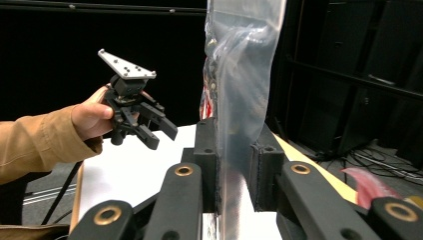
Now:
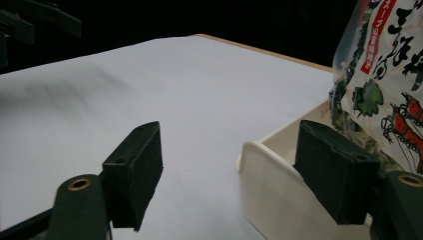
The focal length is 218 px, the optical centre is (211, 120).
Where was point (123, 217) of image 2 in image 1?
on the gripper
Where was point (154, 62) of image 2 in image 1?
hidden
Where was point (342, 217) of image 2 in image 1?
on the gripper
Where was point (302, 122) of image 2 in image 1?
on the gripper
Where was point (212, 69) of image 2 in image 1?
hidden
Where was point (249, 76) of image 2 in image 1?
hidden
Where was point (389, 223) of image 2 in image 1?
on the gripper
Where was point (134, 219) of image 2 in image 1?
on the gripper
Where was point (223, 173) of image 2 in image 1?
out of view
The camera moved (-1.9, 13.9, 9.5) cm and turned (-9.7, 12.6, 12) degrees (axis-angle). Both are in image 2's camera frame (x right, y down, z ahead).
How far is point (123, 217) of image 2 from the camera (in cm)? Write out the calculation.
In image 1: it moves with the camera, so can't triangulate
Estimated depth ≈ 6.9 cm
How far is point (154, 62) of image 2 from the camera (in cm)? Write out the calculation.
In image 1: hidden, so can't triangulate
Estimated depth ≈ 48.8 cm
